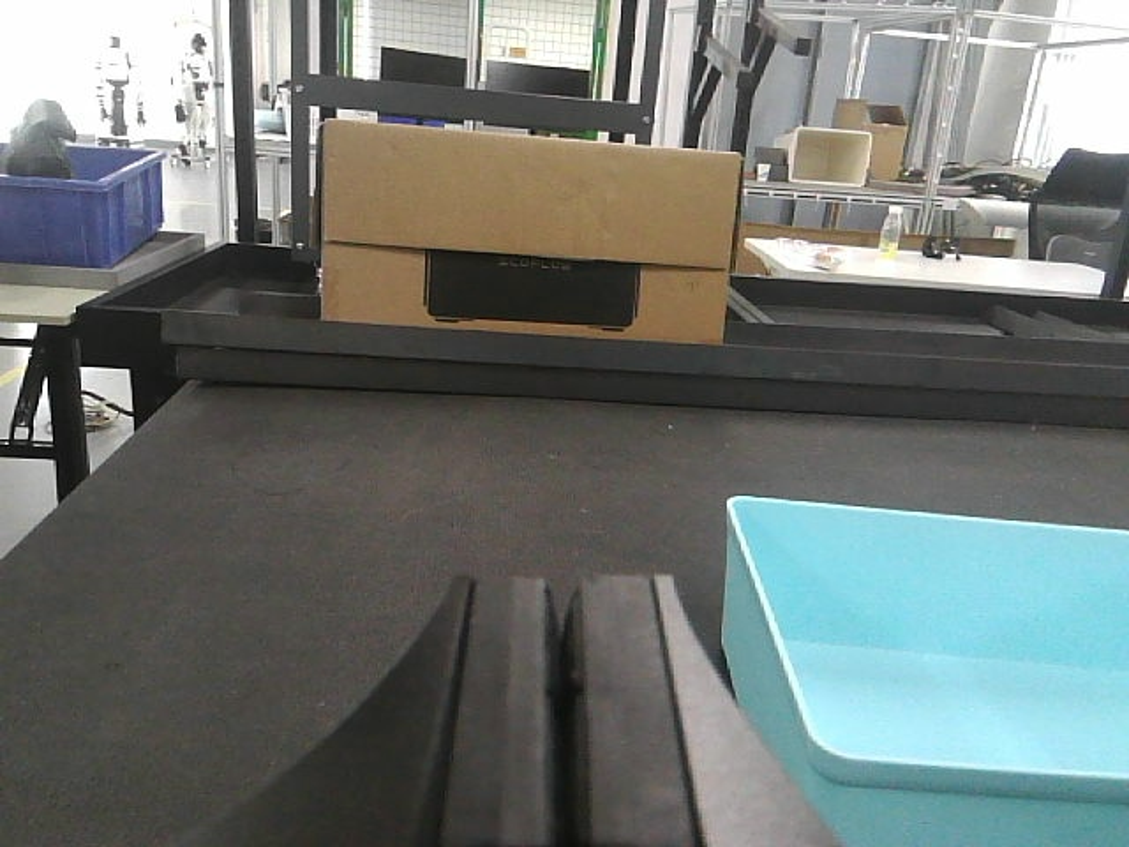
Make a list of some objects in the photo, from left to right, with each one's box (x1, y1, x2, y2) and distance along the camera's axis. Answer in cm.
blue plastic crate: [0, 145, 164, 268], 146.6 cm
brown cardboard box: [323, 120, 741, 342], 97.6 cm
light blue plastic bin: [723, 498, 1129, 847], 57.3 cm

